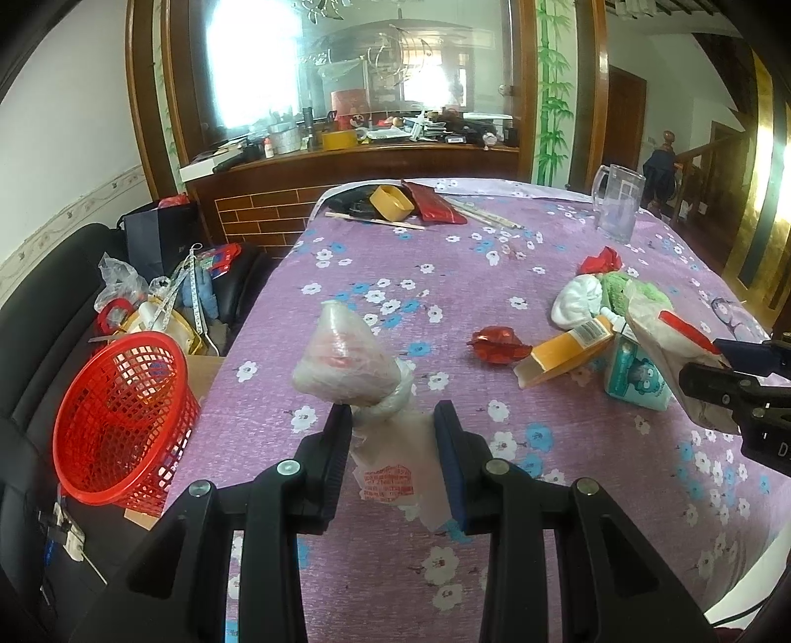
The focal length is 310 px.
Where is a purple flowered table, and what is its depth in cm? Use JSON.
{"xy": [376, 569], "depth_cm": 14.5}
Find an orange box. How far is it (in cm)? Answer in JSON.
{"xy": [564, 354], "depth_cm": 21.3}
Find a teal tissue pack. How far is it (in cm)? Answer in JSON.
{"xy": [636, 376], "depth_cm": 20.6}
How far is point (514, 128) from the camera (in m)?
0.732
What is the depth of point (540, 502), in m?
0.063
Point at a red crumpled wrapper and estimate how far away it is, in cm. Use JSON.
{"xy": [497, 344], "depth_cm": 22.7}
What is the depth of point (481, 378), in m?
0.256
